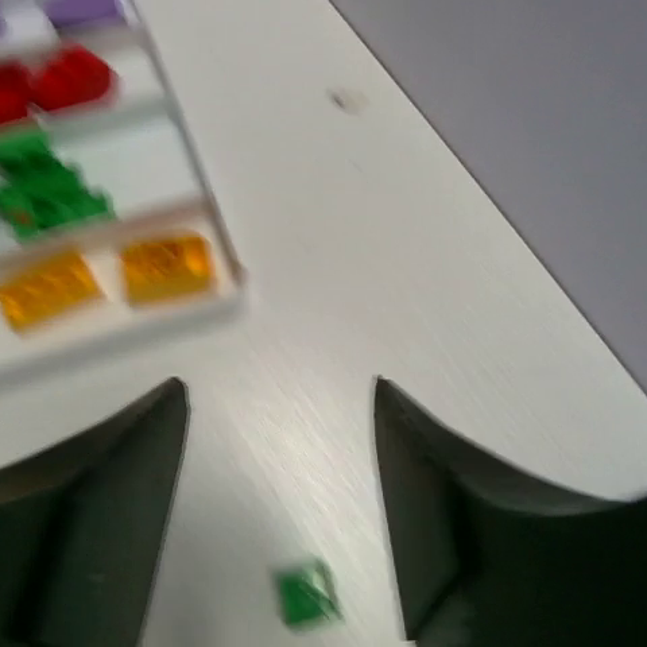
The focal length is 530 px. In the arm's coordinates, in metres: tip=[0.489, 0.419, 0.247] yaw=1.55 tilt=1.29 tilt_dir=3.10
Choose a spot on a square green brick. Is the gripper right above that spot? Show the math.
Square green brick: at (306, 589)
Where the gripper would land: (264, 486)
Gap right in the picture ~ 0.027 m
Gap up in the picture ~ -0.062 m
Picture right, in the arm's axes = (cos(yaw), sin(yaw)) = (cos(1.55), sin(1.55)) = (0.021, 1.000)
Picture up, in the arm's axes = (-sin(yaw), cos(yaw)) = (-1.000, 0.021)
Move = gap right * picture right + gap up * picture up = 0.027 * (0.021, 1.000) + (-0.062) * (-1.000, 0.021) = (0.063, 0.026) m
Goal = tip + move = (0.489, 0.419) + (0.063, 0.026) = (0.552, 0.445) m
Distance to move = sqrt(0.063**2 + 0.026**2) = 0.068 m
Lined up (within 0.02 m)? 0.068 >= 0.02, so no
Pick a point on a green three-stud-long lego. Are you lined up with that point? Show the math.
Green three-stud-long lego: at (46, 196)
Where the gripper would land: (264, 486)
Gap right in the picture ~ -0.168 m
Gap up in the picture ~ 0.197 m
Picture right, in the arm's axes = (cos(yaw), sin(yaw)) = (cos(1.55), sin(1.55)) = (0.021, 1.000)
Picture up, in the arm's axes = (-sin(yaw), cos(yaw)) = (-1.000, 0.021)
Move = gap right * picture right + gap up * picture up = -0.168 * (0.021, 1.000) + 0.197 * (-1.000, 0.021) = (-0.201, -0.164) m
Goal = tip + move = (0.489, 0.419) + (-0.201, -0.164) = (0.288, 0.255) m
Distance to move = sqrt((-0.201)**2 + (-0.164)**2) = 0.259 m
Lined up (within 0.02 m)? 0.259 >= 0.02, so no
